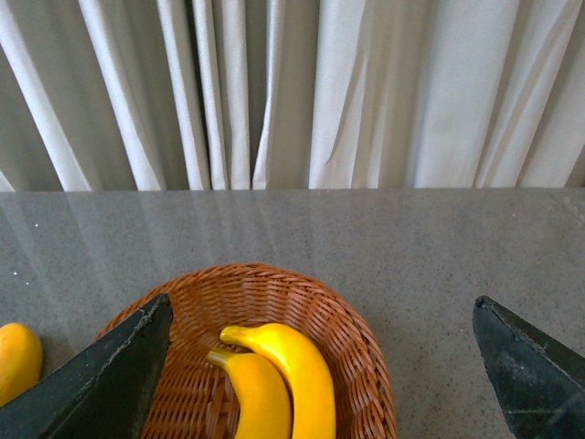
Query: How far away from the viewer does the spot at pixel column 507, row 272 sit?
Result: 45.4 cm.
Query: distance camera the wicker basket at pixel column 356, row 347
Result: 29.6 cm.
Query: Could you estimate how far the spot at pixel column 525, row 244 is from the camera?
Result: 50.2 cm.
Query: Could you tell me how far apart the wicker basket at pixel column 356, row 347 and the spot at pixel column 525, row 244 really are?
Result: 34.7 cm.
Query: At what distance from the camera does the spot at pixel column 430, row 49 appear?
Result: 52.4 cm.
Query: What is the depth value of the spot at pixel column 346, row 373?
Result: 29.6 cm.
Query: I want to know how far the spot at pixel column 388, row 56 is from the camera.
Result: 51.8 cm.
